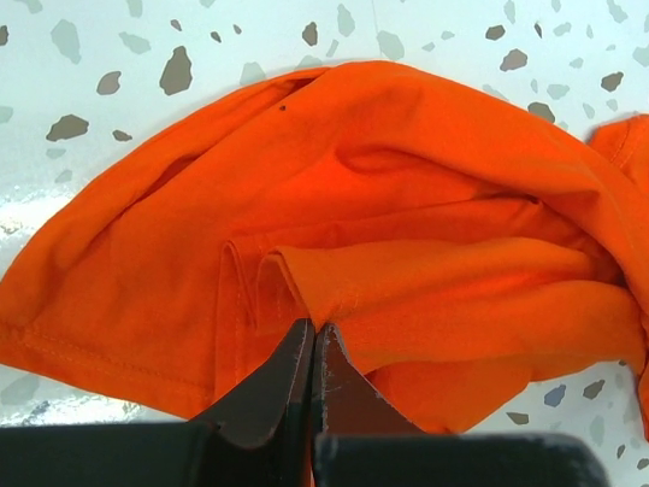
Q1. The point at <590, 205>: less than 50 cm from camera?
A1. Yes

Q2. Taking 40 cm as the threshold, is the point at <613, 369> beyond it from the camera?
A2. No

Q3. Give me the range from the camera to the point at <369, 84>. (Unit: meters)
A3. 0.237 m

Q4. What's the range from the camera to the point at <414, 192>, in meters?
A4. 0.254 m

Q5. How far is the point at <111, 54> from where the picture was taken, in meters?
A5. 0.232 m

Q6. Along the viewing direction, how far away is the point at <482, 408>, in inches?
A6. 10.3 in

